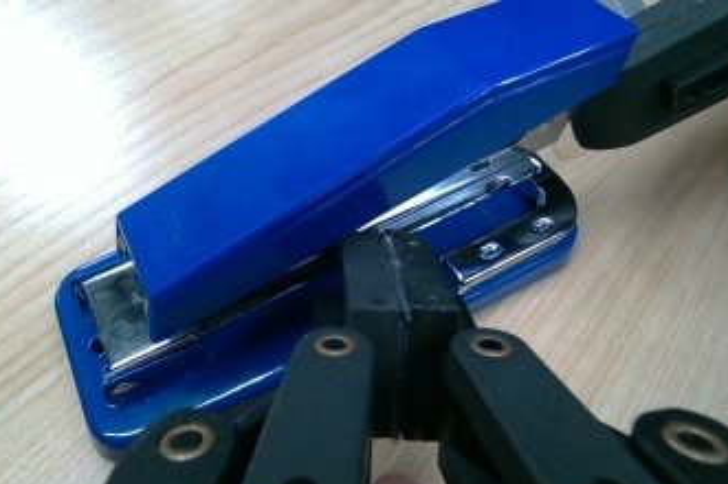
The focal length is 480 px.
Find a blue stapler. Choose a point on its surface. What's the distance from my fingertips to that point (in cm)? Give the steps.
Where the fingertips would meet: pixel (377, 272), depth ~ 11.2 cm
Blue stapler: pixel (396, 152), depth ~ 8.6 cm
Forward = object depth - fingertip depth = 8.6 - 11.2 = -2.6 cm
Right of the fingertips ~ 0.1 cm
Down from the fingertips ~ -2.2 cm
Distance = sqrt(forward**2 + right**2 + down**2) = sqrt((-2.6)**2 + 0.1**2 + (-2.2)**2) = 3.4 cm
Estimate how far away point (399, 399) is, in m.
0.070
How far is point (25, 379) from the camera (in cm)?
11.0
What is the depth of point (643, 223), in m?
0.146
